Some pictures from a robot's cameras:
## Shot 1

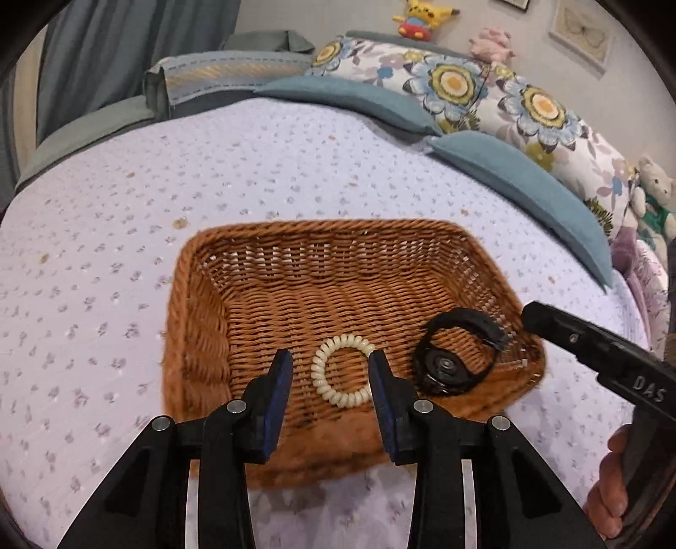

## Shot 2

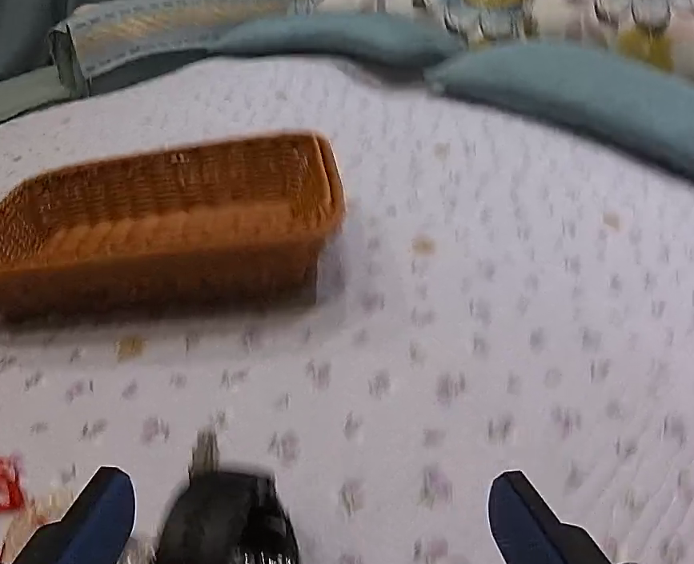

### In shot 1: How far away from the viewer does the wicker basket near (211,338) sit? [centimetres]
17.2 cm

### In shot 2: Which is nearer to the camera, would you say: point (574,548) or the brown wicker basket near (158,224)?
point (574,548)

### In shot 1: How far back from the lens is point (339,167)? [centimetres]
47.6 cm

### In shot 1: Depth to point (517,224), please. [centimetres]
46.1 cm

